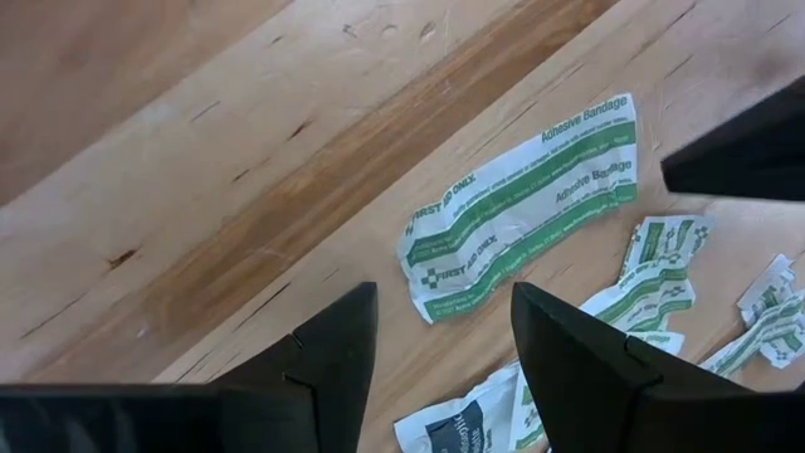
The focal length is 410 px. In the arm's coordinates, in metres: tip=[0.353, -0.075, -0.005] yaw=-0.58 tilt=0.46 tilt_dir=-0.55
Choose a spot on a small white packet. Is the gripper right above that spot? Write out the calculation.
Small white packet: pixel (462, 425)
Going straight down, the gripper lands at: (431, 292)
Gap right in the picture ≈ 0.014 m
Gap up in the picture ≈ -0.054 m
Picture right, in the arm's axes = (cos(yaw), sin(yaw)) = (cos(-0.58), sin(-0.58)) = (0.836, -0.548)
Picture up, in the arm's axes = (-sin(yaw), cos(yaw)) = (0.548, 0.836)
Move = gap right × picture right + gap up × picture up = 0.014 × (0.836, -0.548) + (-0.054) × (0.548, 0.836) = (-0.018, -0.053) m
Goal = tip + move = (0.353, -0.075) + (-0.018, -0.053) = (0.335, -0.128) m
Length of the move = √((-0.018)² + (-0.053)²) = 0.056 m
Lined up (within 0.02 m)? 0.056 ≥ 0.02, so no
